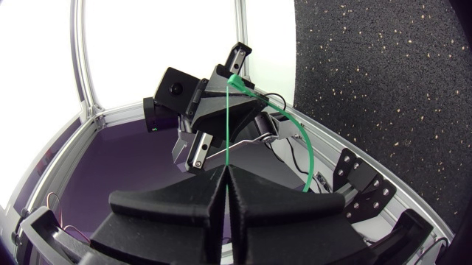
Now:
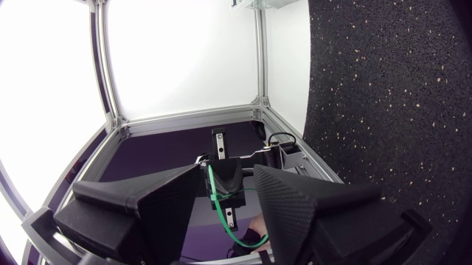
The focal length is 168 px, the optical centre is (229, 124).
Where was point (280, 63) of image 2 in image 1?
[262, 38]
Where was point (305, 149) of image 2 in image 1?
[299, 115]
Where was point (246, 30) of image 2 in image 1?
[226, 11]
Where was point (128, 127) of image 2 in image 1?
[104, 116]
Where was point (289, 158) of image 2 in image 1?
[282, 127]
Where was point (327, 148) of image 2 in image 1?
[323, 108]
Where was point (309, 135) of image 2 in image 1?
[300, 101]
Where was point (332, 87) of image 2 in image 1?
[322, 44]
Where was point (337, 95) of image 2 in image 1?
[328, 51]
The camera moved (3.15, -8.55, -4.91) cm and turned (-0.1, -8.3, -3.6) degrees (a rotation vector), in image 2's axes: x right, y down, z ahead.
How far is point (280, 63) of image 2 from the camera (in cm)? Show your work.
Match in image 1: (262, 38)
Lens distortion: too large to triangulate
Estimated depth ≈ 59.8 cm
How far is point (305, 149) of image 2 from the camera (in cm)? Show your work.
Match in image 1: (299, 115)
Lens distortion: too large to triangulate
Estimated depth ≈ 45.9 cm
